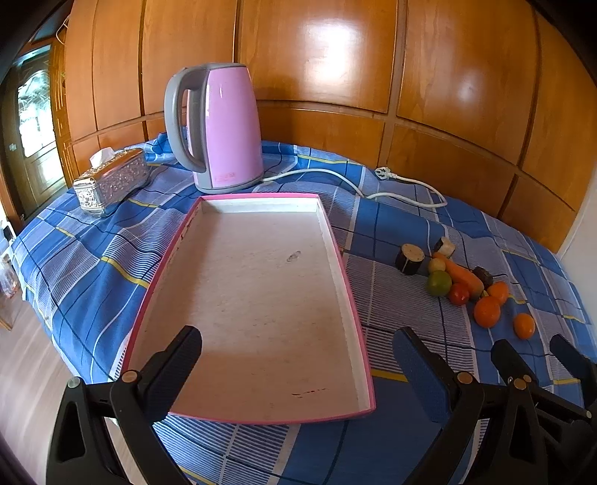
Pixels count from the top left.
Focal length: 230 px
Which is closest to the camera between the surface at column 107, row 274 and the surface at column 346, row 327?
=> the surface at column 346, row 327
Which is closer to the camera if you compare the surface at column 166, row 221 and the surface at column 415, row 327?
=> the surface at column 415, row 327
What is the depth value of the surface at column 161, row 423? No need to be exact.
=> 0.13m
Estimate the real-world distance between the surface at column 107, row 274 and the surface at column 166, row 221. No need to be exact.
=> 0.13m
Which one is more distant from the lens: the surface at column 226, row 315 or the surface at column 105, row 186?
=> the surface at column 105, row 186
